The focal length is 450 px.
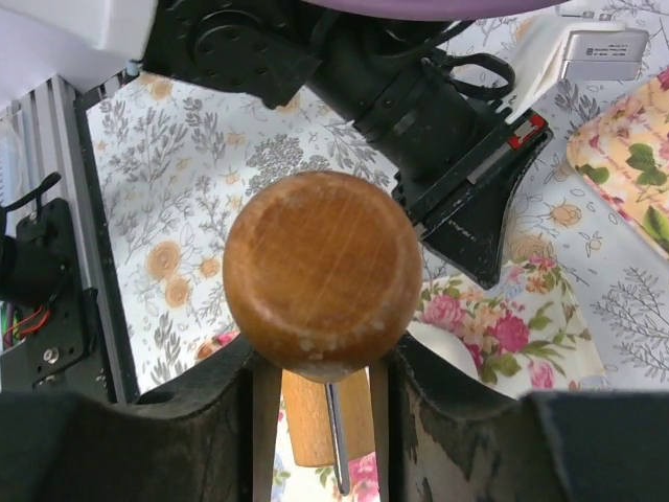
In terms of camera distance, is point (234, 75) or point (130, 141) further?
point (130, 141)

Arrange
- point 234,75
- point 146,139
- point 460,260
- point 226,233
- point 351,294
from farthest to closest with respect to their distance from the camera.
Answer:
1. point 146,139
2. point 226,233
3. point 460,260
4. point 234,75
5. point 351,294

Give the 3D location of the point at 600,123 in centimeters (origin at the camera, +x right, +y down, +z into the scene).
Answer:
(20.3, -9.7, 34.6)

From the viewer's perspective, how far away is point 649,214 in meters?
0.317

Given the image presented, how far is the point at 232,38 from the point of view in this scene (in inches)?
7.67

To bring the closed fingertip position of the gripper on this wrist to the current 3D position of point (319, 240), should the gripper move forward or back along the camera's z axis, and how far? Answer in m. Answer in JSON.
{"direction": "back", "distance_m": 0.063}

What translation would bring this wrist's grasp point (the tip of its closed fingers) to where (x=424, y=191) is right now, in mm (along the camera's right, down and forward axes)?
(55, -54, 114)

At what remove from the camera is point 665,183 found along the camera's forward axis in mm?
321

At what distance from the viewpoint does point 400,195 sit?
31.0cm

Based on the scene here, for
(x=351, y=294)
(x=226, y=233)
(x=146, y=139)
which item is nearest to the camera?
(x=351, y=294)

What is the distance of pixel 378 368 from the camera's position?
106 mm

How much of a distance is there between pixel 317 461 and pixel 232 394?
0.382 feet

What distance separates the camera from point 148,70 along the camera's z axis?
0.210 meters

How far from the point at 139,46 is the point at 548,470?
0.218m

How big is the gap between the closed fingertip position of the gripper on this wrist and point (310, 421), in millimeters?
54

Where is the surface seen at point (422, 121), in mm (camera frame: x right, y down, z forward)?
(49, -71, 251)

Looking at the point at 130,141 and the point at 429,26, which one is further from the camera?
the point at 130,141

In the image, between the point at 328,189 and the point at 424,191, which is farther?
the point at 424,191

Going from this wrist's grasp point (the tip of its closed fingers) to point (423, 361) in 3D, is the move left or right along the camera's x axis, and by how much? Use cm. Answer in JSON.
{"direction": "right", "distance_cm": 2.2}

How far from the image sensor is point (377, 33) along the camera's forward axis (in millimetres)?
229

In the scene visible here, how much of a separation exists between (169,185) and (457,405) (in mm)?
456

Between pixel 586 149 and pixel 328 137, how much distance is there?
0.217 m

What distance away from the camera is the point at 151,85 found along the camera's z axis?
21.25 inches

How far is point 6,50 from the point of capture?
563mm

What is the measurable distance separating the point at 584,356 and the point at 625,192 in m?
0.124

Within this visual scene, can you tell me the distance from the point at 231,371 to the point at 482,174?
21.1 centimetres

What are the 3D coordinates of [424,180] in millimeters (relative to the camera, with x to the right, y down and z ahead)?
(54, -42, 272)
